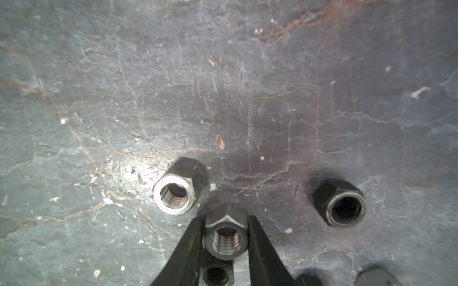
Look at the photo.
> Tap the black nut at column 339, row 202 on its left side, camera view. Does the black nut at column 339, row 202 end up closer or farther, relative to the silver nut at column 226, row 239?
Farther.
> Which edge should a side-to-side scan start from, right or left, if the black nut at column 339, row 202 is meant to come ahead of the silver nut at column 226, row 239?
Right.
